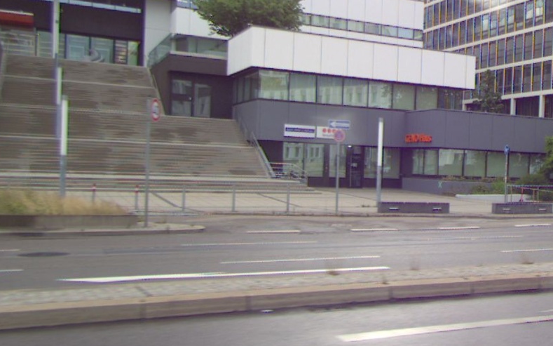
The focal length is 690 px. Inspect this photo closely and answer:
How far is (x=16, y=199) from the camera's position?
19.7 metres

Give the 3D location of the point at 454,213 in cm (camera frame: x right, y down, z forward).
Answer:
(655, 144, 2486)

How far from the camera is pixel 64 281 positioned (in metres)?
10.4

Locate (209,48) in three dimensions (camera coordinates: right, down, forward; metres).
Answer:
(-4.25, -8.15, 49.58)

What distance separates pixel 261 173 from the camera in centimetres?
4062

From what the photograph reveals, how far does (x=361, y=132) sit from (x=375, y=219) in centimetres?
2426

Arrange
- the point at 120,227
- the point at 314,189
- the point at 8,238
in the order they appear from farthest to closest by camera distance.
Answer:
the point at 314,189 > the point at 120,227 > the point at 8,238

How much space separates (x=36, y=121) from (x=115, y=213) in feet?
85.0

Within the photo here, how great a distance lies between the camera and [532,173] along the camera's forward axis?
41.6 meters

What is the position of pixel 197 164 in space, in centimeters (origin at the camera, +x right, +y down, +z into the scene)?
(-418, -45, 4050)

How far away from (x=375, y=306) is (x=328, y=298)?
0.56m

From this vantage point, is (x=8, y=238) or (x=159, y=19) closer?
(x=8, y=238)

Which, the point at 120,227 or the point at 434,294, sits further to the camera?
the point at 120,227

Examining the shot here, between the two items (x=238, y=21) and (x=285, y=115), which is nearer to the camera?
(x=285, y=115)

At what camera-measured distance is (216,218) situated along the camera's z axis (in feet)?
70.2

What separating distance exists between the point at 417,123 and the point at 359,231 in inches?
1070

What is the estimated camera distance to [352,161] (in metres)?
53.1

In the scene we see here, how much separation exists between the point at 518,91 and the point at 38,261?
66.9 m

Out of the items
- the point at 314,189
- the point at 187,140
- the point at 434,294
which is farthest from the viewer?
the point at 187,140

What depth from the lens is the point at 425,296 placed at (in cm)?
843

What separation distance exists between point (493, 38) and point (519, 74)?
6.78 metres

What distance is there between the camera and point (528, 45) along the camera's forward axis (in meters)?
69.4

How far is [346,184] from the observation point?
43202 millimetres
